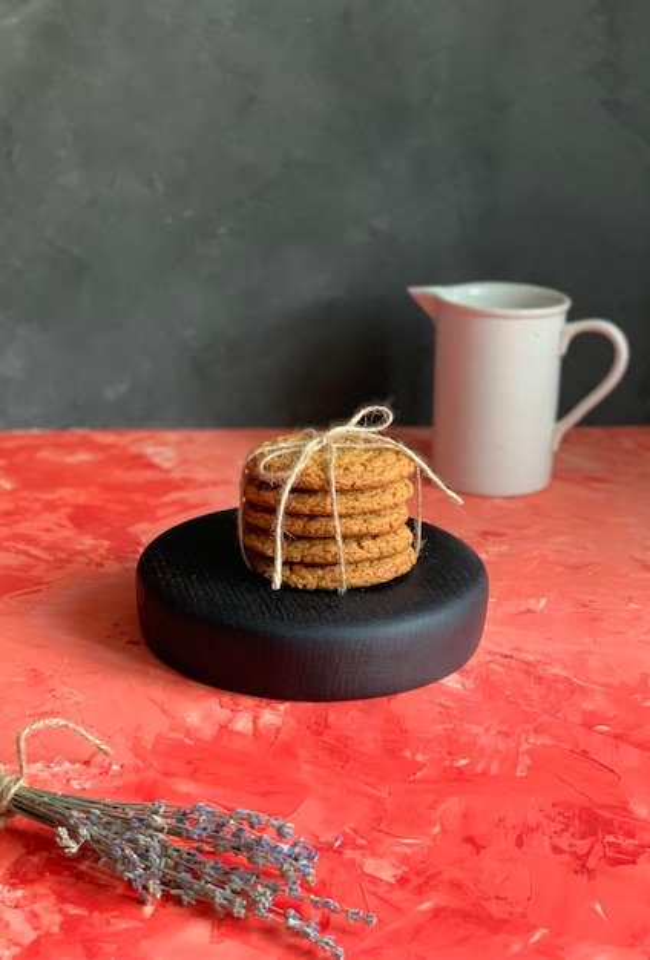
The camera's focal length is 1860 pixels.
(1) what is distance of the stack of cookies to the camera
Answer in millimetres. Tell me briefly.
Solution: 839 millimetres or so.
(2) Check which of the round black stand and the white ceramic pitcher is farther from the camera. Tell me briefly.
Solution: Farther: the white ceramic pitcher
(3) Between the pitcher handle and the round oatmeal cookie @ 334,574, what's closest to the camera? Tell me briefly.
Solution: The round oatmeal cookie is nearer.
